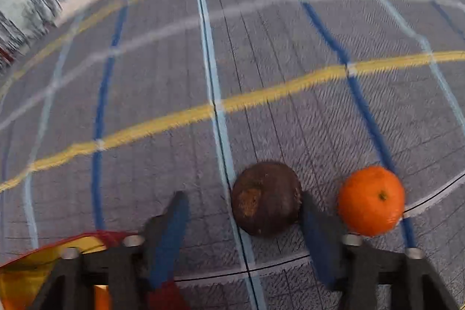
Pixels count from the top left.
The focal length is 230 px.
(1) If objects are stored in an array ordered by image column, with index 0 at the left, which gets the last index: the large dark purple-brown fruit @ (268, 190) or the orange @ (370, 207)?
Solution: the orange
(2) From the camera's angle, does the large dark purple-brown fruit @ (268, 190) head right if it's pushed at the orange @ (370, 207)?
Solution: yes
